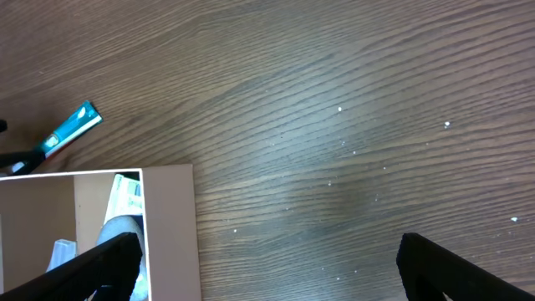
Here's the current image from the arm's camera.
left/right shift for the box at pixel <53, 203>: 11 inches to the left
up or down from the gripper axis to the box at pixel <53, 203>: down
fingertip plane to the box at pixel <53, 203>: 9 inches
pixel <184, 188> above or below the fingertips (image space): above
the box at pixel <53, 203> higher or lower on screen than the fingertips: higher
